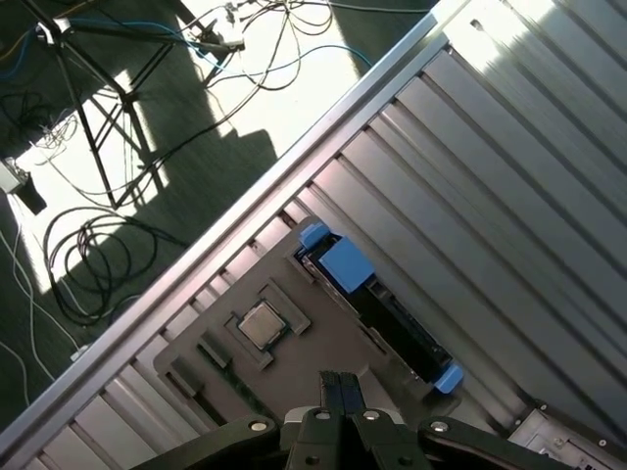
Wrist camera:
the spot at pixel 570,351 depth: 0.378 meters.
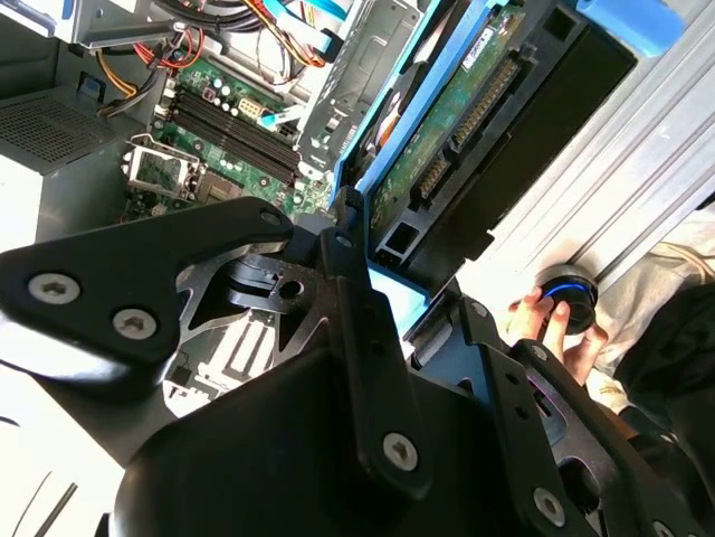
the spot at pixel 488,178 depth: 0.115 meters.
